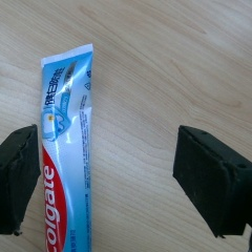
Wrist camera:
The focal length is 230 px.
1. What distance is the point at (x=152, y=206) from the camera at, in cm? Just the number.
23.4
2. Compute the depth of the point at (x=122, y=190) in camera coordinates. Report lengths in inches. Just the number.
8.9
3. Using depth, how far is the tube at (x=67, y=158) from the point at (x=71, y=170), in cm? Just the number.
1.1
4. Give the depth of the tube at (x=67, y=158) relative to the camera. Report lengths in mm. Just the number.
182
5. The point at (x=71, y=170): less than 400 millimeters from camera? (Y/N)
Y.
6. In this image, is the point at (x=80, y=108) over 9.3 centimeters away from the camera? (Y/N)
Y.
